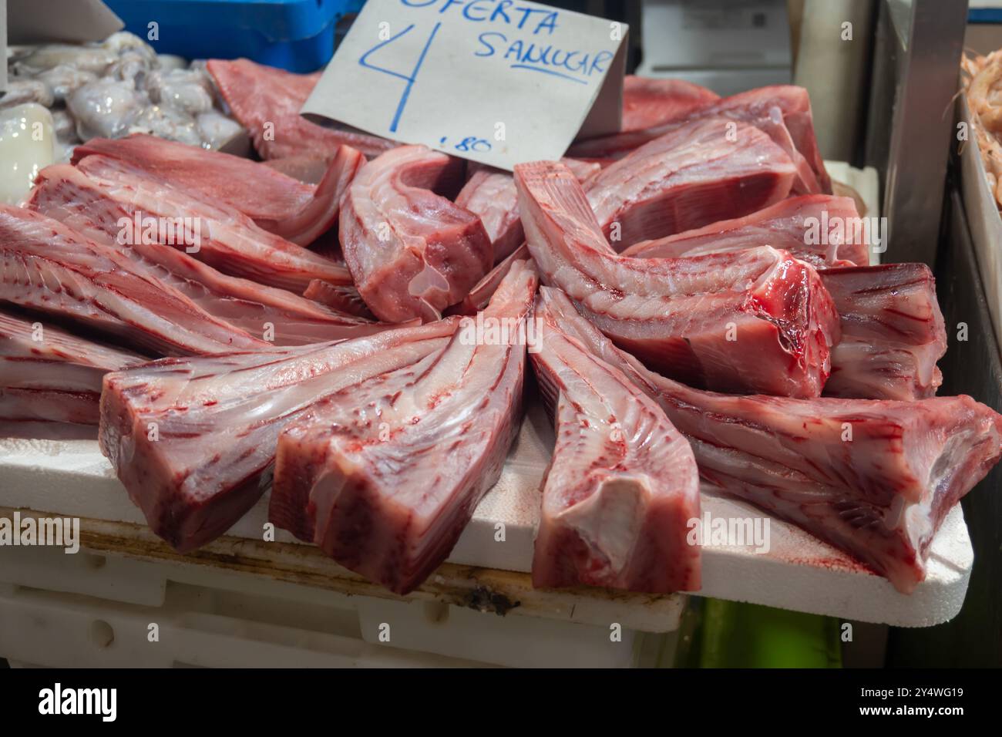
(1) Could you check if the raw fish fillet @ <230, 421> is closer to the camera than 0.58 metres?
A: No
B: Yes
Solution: A: No
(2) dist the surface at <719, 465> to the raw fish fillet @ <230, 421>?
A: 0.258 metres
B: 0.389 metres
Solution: A: 0.258 metres
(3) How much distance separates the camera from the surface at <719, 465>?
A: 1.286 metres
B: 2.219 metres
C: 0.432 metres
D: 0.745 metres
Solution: D: 0.745 metres
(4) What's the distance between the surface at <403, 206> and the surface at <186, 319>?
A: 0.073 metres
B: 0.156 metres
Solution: B: 0.156 metres
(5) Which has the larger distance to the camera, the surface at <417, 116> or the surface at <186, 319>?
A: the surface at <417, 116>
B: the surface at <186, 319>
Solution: A: the surface at <417, 116>
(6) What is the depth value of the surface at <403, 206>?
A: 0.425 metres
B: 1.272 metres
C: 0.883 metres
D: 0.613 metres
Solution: C: 0.883 metres
